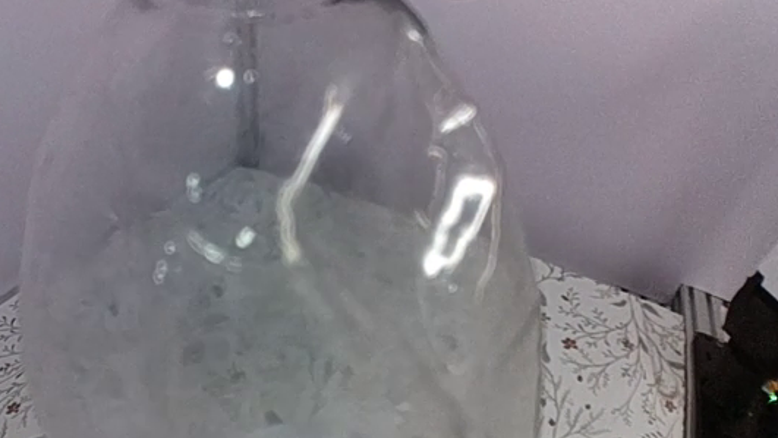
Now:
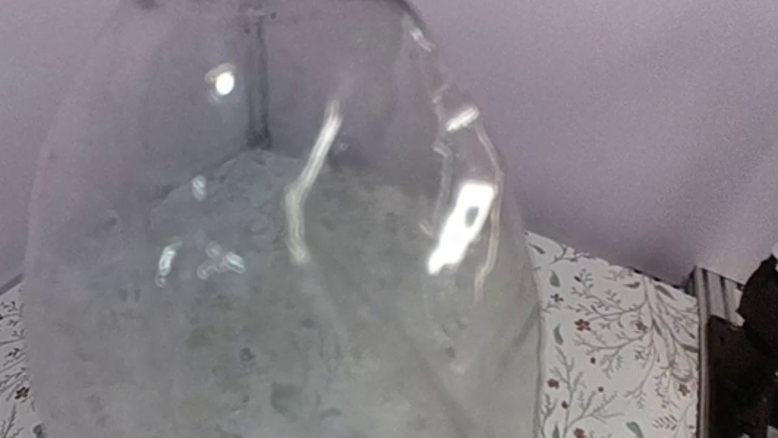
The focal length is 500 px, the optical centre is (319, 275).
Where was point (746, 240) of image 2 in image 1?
[732, 258]
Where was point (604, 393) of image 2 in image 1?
[591, 410]
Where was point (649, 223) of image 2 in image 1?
[636, 242]
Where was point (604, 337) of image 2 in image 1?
[591, 355]
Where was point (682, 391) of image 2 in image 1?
[668, 408]
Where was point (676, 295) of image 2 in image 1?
[662, 312]
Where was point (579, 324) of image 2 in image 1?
[566, 342]
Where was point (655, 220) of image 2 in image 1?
[642, 239]
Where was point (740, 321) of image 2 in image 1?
[726, 338]
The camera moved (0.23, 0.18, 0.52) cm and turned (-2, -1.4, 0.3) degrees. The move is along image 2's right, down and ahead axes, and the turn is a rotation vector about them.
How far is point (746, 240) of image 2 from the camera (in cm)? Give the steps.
Same point in image 1: (732, 258)
Lens distortion: too large to triangulate
Estimated depth: about 50.2 cm
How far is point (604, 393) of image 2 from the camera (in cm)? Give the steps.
Same point in image 1: (591, 410)
Lens distortion: too large to triangulate
Estimated depth: about 40.0 cm
